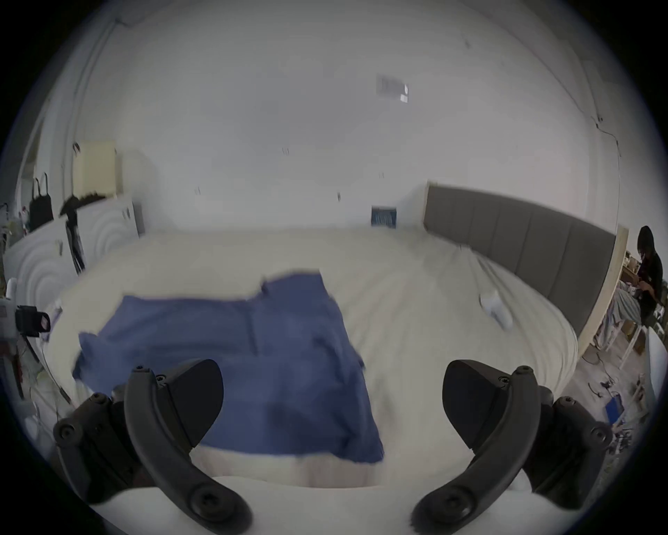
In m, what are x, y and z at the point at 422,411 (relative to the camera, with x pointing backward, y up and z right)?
(-0.224, -0.213, 0.131)

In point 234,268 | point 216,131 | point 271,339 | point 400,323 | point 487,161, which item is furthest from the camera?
point 487,161

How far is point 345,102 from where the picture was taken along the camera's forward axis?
961 mm

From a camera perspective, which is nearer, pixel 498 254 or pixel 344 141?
pixel 498 254

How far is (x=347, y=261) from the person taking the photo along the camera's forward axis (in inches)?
26.72

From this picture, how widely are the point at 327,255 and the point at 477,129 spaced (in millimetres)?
1587

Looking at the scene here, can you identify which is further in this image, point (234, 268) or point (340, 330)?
point (234, 268)

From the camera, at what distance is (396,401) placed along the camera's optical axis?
245 mm

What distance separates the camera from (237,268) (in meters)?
0.601

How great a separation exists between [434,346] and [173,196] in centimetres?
171.3

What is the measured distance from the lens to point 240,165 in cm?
106.8

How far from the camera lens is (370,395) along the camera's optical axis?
0.843 feet

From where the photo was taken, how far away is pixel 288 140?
3.417 feet

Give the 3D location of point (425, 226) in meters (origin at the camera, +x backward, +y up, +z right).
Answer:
(-1.193, 0.267, 0.600)

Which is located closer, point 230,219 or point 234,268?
point 234,268

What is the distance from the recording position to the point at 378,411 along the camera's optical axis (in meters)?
0.232

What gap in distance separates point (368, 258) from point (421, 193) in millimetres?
876

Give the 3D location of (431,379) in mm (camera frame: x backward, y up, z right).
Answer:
(-275, -189, 164)

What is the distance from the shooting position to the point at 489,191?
49.09 inches

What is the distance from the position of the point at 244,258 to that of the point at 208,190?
0.839 m

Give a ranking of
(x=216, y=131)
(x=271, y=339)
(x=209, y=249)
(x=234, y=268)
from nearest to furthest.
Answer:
(x=271, y=339) → (x=234, y=268) → (x=209, y=249) → (x=216, y=131)

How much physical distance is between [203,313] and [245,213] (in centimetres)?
98.6

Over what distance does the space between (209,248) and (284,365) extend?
0.718 metres
